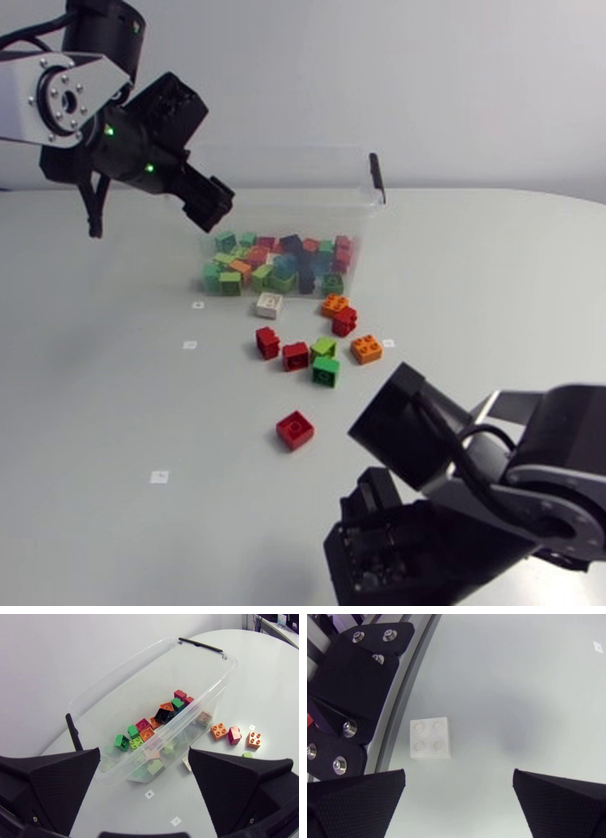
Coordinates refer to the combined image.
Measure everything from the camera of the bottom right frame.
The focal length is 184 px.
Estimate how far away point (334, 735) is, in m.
0.12
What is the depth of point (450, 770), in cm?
15.6
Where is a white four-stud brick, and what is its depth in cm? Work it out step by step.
Pixel: (430, 738)
Edge pixels: (427, 719), (430, 759)
Apparent size = sqrt((430 - 427)^2 + (759 - 719)^2) = 40 px
Physical size: about 3.3 cm
Depth = focal length * physical size / apparent size = 184 * 3.3 / 40 = 15.2 cm
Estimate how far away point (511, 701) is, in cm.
17.0
